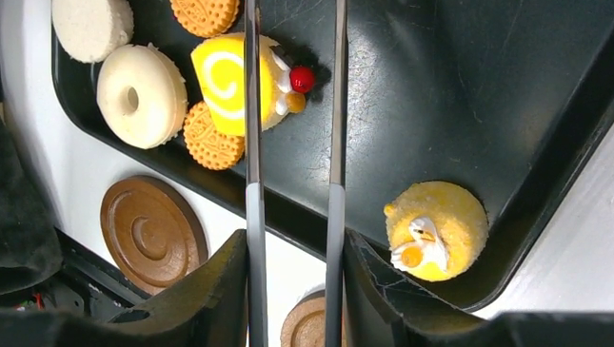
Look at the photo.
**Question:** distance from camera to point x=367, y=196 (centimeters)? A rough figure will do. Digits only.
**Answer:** 25

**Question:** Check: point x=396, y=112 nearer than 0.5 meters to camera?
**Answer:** Yes.

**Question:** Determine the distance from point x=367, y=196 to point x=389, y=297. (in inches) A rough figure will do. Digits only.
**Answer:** 7

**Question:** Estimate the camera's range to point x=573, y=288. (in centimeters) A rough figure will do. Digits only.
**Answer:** 22

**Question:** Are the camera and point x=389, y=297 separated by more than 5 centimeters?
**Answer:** Yes.

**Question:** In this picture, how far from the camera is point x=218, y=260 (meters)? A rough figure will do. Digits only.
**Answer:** 0.11

